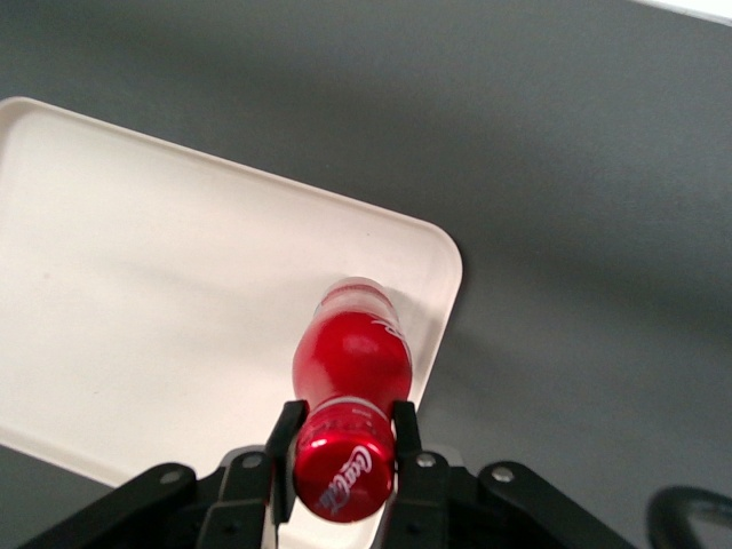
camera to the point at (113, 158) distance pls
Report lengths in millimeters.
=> 340
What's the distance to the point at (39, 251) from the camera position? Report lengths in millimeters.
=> 348
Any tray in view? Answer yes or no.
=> Yes.
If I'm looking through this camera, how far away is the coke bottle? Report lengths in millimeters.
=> 158
